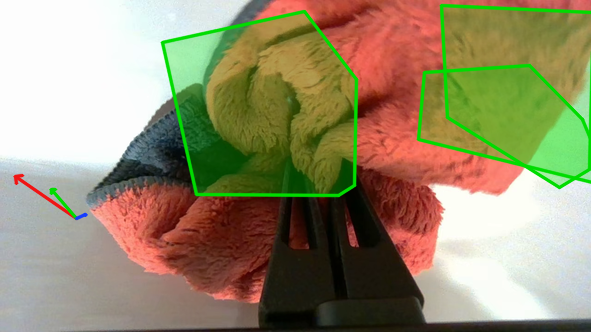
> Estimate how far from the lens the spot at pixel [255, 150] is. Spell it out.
twelve centimetres
